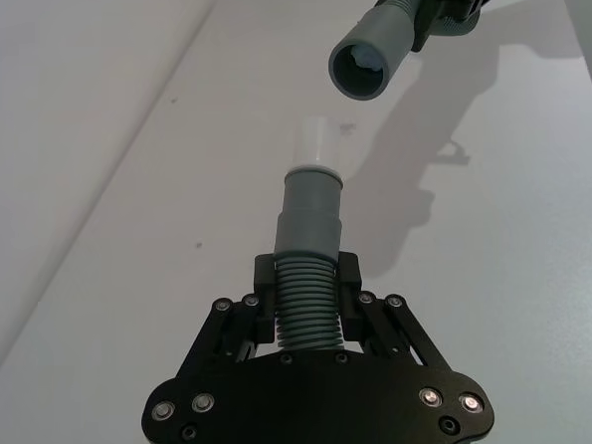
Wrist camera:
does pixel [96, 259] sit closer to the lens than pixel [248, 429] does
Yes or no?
No.

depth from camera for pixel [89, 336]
29.7 centimeters.

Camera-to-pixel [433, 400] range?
9.8 centimeters.

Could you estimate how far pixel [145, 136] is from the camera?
48.8 centimeters.

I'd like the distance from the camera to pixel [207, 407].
9.5 centimeters.

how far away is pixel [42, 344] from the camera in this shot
30.0 centimeters.

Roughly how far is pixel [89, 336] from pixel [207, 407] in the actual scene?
24.9 centimeters.

